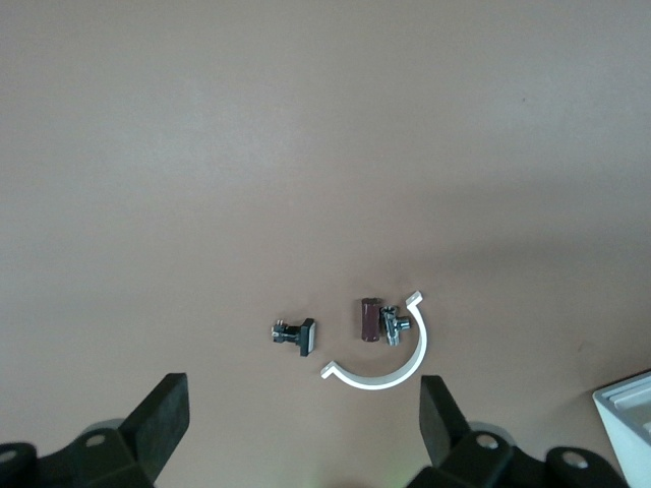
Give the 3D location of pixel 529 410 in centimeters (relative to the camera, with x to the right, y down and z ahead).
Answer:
(32.5, 26.3, 63.4)

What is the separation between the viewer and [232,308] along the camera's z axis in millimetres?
620

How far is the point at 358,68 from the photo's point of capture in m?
0.537

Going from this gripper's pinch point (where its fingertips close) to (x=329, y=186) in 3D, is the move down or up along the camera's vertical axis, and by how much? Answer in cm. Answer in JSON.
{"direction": "up", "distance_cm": 15.2}

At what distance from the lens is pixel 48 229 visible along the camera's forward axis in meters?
0.606

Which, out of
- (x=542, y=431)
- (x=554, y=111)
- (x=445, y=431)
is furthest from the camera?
(x=542, y=431)

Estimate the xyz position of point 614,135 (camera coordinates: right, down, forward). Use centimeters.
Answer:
(39.6, -15.6, 54.0)

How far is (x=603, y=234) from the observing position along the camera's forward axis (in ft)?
1.867

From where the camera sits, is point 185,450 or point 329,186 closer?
point 329,186

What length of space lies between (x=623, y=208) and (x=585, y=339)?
20.3cm

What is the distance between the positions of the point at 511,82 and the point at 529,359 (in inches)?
16.29

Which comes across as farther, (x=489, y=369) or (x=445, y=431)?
(x=489, y=369)

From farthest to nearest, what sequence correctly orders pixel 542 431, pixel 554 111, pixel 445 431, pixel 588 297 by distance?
pixel 542 431 > pixel 588 297 > pixel 554 111 > pixel 445 431

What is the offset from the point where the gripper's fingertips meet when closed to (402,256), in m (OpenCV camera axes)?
(0.120, -0.050, 0.426)

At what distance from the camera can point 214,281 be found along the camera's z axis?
612 mm

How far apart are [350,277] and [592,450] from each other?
0.496 meters

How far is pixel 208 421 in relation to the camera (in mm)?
665

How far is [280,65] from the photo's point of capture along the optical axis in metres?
0.541

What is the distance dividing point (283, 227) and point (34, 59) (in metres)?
0.423

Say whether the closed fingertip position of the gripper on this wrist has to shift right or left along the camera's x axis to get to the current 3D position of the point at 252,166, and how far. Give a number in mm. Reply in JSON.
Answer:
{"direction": "left", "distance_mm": 100}

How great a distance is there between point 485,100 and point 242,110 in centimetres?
33.8

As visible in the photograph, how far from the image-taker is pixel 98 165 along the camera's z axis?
1.909 ft

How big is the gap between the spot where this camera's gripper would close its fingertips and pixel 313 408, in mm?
526

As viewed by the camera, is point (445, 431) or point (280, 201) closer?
point (445, 431)

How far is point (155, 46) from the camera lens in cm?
54.3

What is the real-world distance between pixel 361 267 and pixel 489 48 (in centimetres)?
34.9

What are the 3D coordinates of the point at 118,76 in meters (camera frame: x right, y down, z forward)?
(-0.298, -0.243, 0.554)
